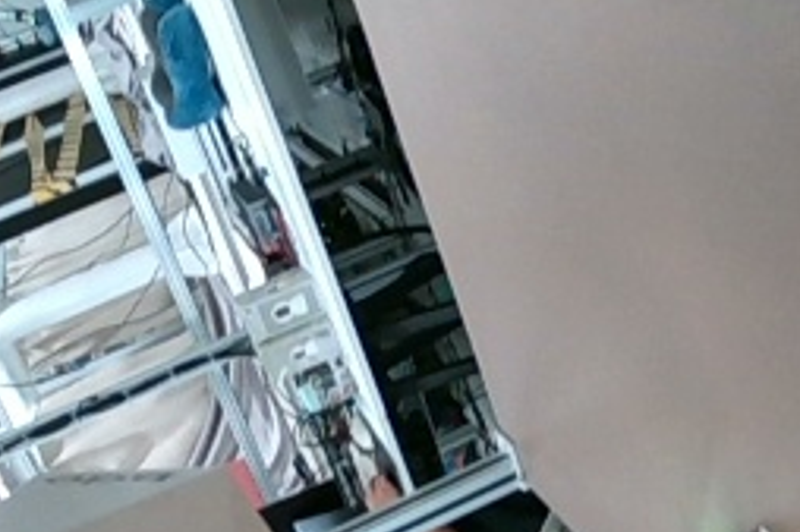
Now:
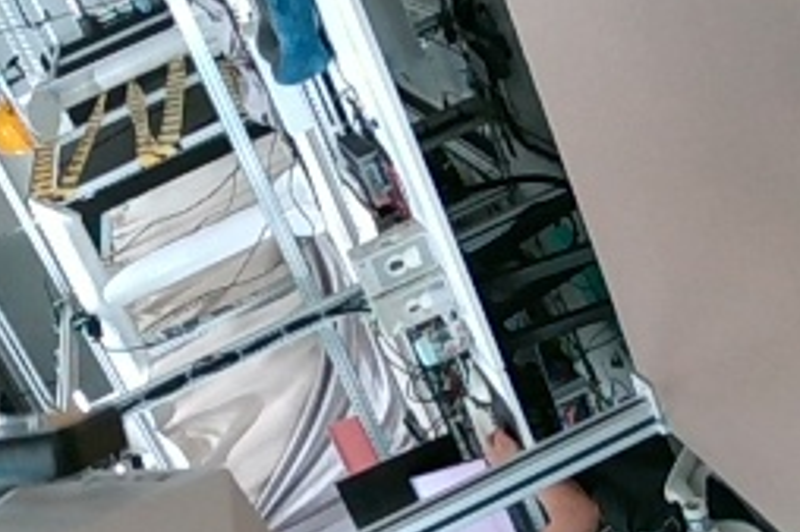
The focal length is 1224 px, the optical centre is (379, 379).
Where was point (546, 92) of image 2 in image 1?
[415, 158]
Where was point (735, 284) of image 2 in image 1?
[580, 353]
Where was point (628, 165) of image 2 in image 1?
[487, 233]
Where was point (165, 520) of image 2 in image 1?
moved
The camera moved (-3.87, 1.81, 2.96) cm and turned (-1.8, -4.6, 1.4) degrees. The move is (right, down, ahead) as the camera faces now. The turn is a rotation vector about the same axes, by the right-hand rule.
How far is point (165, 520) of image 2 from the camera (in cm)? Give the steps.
In image 1: it moved, so can't triangulate
Depth ≈ 18.5 cm
